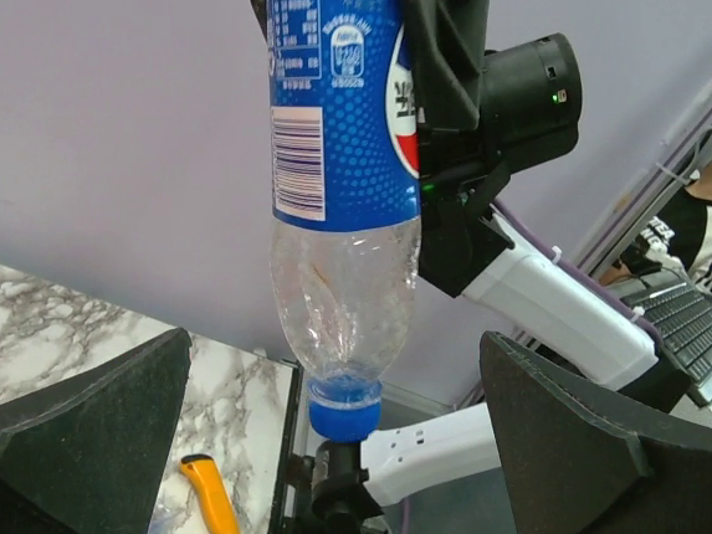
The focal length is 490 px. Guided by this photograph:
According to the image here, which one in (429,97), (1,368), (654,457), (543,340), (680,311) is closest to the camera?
(654,457)

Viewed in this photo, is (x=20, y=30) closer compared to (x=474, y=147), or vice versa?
(x=474, y=147)

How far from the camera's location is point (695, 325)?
2.188ft

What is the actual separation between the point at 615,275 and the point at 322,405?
0.697 metres

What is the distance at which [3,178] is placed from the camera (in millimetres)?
659

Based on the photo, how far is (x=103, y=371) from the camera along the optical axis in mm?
106

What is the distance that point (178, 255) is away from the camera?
2.360 ft

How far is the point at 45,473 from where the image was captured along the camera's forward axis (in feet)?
0.259

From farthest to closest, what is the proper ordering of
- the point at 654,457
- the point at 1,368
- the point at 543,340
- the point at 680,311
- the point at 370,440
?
1. the point at 680,311
2. the point at 1,368
3. the point at 370,440
4. the point at 543,340
5. the point at 654,457

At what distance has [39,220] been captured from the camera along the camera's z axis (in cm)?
69.1

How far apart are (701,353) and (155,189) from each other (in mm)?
752

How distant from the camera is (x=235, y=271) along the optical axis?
2.405ft

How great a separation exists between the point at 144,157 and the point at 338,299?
1.892 ft

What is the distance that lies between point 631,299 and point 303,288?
578 millimetres

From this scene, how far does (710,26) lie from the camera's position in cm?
55.9

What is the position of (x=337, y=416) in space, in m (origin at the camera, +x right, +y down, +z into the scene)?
(-0.007, 0.059, 0.189)

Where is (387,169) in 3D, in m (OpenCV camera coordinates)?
(0.009, -0.029, 0.148)

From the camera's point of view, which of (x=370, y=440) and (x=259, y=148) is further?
(x=259, y=148)

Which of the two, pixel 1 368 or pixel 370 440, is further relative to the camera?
pixel 1 368

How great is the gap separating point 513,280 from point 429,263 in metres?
0.068

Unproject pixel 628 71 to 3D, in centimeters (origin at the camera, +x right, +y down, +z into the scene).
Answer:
(32.6, -23.4, 58.4)

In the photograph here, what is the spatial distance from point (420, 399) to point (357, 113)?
77.9cm

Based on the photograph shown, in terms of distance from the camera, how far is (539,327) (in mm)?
374
